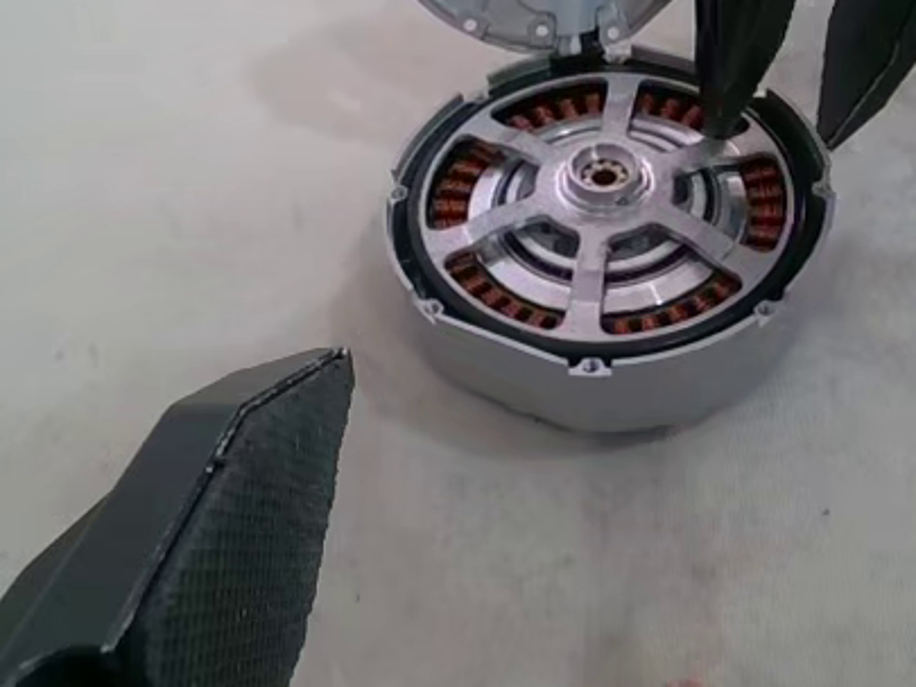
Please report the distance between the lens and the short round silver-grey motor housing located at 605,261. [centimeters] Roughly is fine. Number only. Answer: 18
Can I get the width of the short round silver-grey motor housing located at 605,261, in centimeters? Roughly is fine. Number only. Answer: 9
